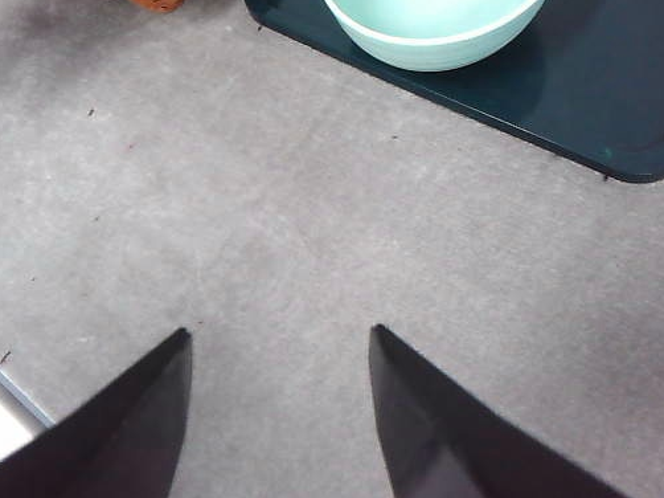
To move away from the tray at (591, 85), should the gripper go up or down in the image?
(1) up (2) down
(2) down
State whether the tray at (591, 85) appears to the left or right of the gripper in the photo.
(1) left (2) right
(2) right
